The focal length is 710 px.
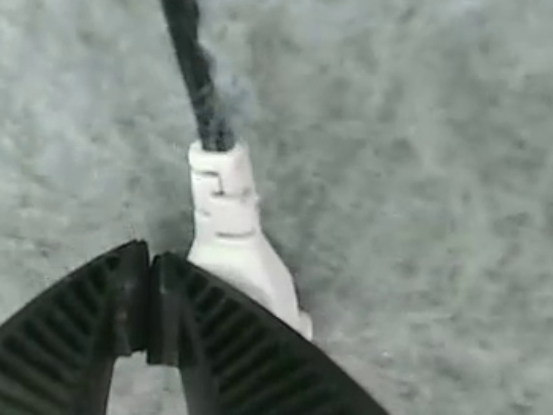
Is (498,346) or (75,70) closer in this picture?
(75,70)

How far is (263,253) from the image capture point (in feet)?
0.380

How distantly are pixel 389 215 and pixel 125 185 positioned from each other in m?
0.043

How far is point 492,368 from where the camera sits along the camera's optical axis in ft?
0.438

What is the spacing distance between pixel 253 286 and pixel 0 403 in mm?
43

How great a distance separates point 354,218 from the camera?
11.6 cm

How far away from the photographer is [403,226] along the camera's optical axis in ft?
0.383

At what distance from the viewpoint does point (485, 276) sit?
121 millimetres

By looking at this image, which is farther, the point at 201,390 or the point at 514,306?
the point at 514,306

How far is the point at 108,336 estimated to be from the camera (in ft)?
0.352

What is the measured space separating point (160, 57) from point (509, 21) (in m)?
0.048

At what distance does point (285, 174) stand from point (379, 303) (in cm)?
3.1

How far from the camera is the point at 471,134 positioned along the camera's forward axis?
0.346 ft

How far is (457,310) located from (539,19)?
5.2 cm

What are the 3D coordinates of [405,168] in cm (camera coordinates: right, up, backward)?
(1.9, 0.6, -11.0)

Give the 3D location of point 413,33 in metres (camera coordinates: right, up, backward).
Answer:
(0.018, 0.024, -0.097)

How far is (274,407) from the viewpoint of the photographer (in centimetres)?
9.4

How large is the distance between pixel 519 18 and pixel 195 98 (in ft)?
0.149

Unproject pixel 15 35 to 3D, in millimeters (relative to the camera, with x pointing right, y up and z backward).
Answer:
(-39, 26, -102)

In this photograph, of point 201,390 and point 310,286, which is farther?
point 310,286

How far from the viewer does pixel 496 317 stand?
12.6cm
